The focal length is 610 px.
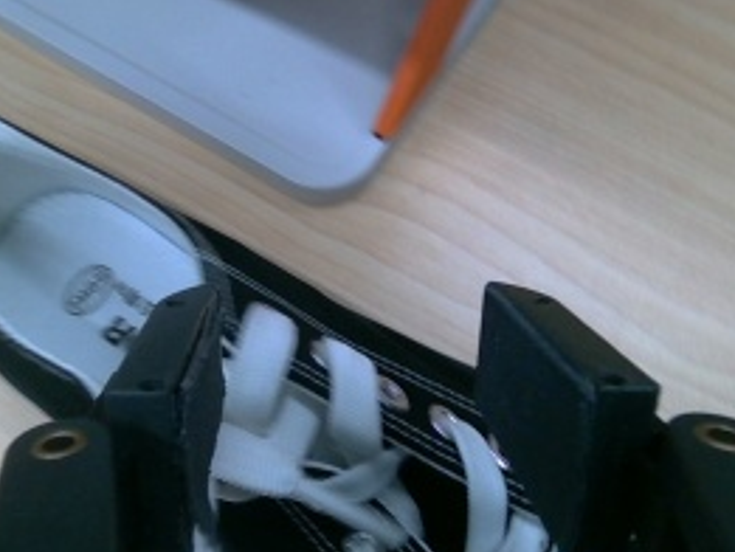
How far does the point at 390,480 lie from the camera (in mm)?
172

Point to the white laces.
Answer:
(325, 415)

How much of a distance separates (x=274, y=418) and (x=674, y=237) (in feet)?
0.50

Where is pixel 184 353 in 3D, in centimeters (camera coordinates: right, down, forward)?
(-2.4, 1.0, 7.7)

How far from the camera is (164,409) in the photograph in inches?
2.67

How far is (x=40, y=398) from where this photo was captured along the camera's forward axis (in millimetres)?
187

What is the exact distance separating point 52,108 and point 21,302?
86 millimetres

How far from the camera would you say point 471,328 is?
0.21m

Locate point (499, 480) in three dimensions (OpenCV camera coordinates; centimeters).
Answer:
(3.6, 5.6, 17.1)

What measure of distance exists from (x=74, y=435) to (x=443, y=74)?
21.2 cm

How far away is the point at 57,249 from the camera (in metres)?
0.20

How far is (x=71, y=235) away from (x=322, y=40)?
4.66 inches

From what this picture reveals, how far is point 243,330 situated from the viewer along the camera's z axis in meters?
0.19

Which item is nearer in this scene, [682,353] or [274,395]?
[274,395]

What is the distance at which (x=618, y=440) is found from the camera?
0.246 feet

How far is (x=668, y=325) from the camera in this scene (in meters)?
0.21

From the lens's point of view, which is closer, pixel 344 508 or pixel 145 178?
pixel 344 508

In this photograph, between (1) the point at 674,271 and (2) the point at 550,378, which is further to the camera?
(1) the point at 674,271
